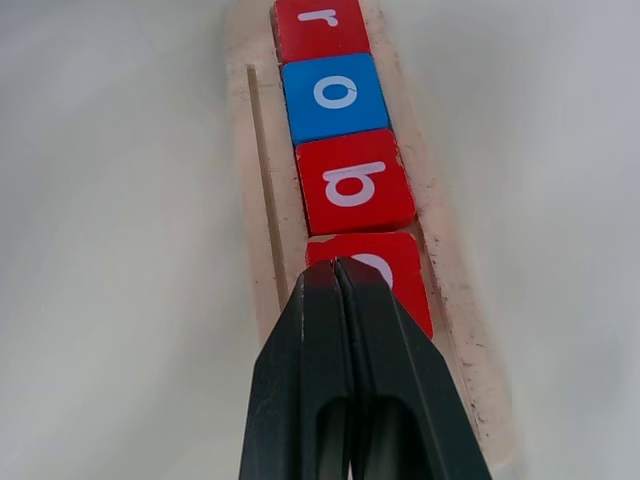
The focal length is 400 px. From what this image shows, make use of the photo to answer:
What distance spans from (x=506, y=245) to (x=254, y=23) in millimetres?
127

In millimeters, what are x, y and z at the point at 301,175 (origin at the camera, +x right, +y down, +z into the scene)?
(-4, -20, 122)

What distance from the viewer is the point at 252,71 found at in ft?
0.483

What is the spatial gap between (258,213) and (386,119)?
0.052 meters

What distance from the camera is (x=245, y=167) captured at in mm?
134

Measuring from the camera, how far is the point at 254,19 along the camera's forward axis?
0.507 ft

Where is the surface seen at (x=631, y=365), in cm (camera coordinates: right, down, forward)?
(9.8, 3.9, 12.0)

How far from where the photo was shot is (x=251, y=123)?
0.458 feet

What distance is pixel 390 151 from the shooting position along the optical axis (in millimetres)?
123

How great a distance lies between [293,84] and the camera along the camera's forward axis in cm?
13.5

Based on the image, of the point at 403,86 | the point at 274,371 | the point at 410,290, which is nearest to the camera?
the point at 274,371

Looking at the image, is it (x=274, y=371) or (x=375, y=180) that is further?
(x=375, y=180)

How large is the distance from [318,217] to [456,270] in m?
0.045

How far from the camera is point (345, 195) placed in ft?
0.388

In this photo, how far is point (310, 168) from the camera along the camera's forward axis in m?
0.122

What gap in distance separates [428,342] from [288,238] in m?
0.064

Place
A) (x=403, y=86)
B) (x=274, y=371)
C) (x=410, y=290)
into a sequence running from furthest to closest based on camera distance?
(x=403, y=86)
(x=410, y=290)
(x=274, y=371)

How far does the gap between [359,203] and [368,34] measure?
0.076 metres

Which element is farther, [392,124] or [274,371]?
[392,124]

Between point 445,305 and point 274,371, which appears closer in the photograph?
point 274,371

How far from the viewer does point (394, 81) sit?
14.6cm

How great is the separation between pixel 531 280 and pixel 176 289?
0.122 m

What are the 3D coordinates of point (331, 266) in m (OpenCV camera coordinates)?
(0.004, 0.006, 0.087)
